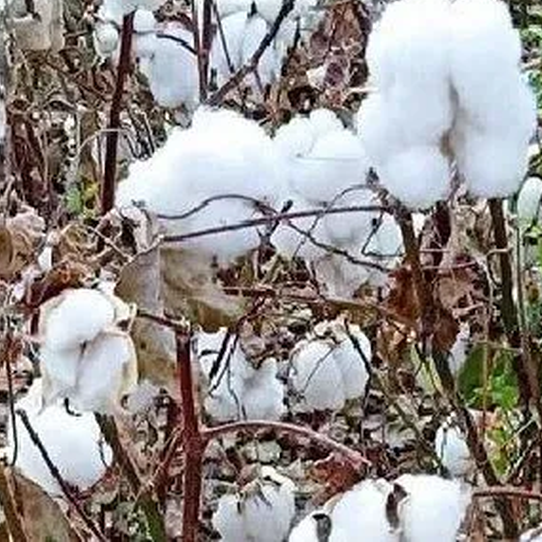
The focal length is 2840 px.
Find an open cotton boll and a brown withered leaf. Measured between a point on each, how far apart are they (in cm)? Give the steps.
Open cotton boll: at (86, 348), depth ≈ 119.8 cm
Brown withered leaf: at (147, 331), depth ≈ 125.4 cm
Offset in the image plane ≈ 2.5 cm
Depth offset = 125.4 - 119.8 = 5.6 cm
Straight-line distance = √(offset in the image plane² + depth offset²) = √(2.5² + 5.6²) = 6.1 cm
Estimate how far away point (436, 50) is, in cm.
108.9
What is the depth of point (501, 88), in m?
1.099
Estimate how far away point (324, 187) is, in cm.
135.9
